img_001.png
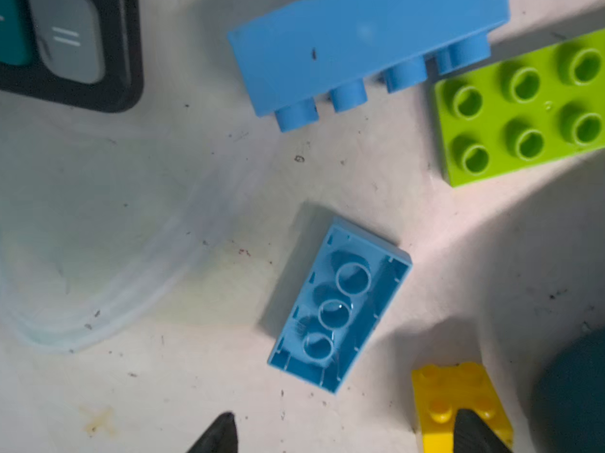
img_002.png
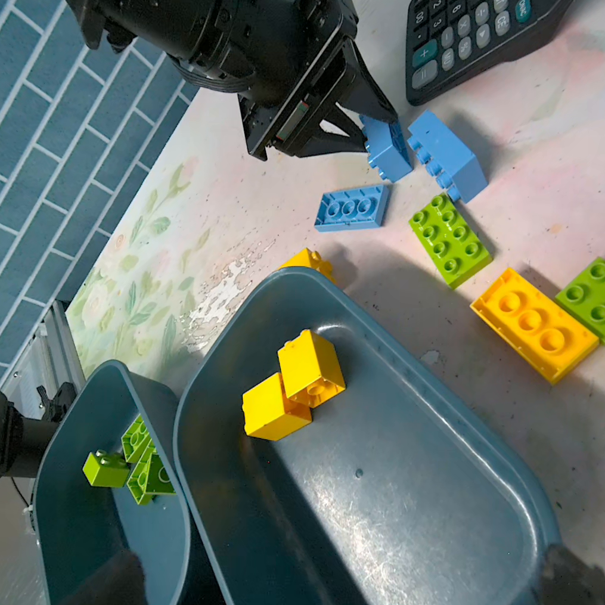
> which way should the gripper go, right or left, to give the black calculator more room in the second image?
left
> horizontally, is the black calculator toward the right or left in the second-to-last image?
left
